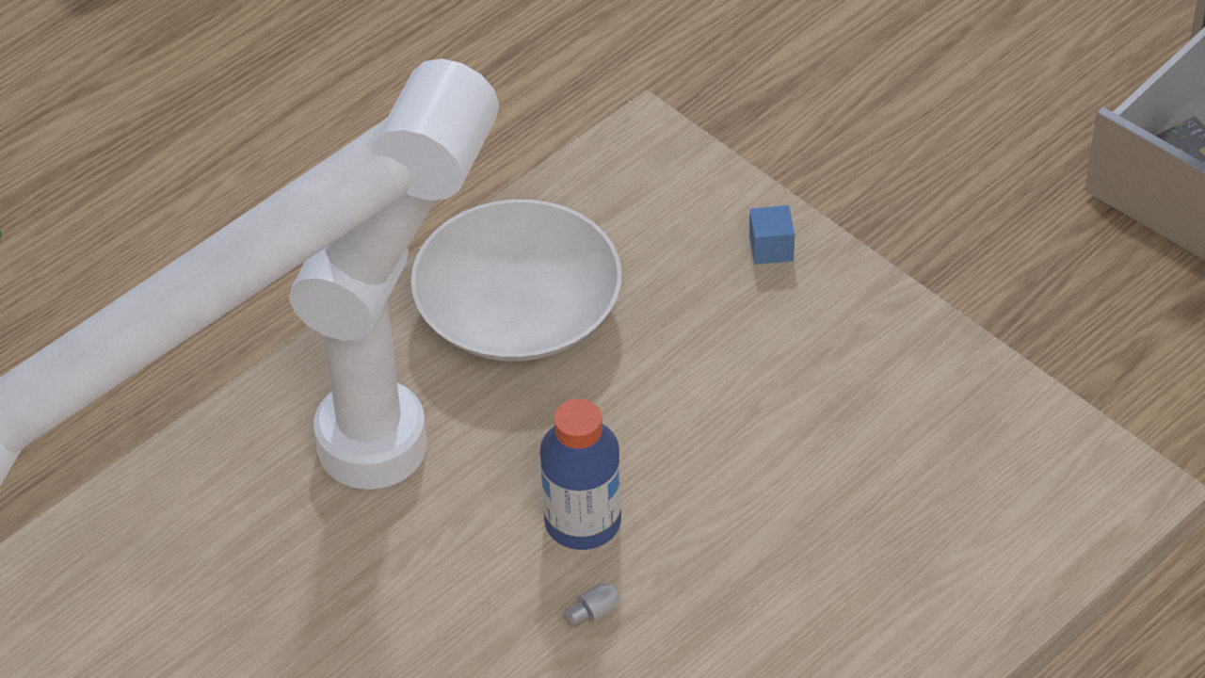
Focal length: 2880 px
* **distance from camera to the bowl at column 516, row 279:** 7 feet.
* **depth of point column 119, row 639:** 6 feet.
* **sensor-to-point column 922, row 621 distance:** 6 feet.
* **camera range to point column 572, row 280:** 7 feet.
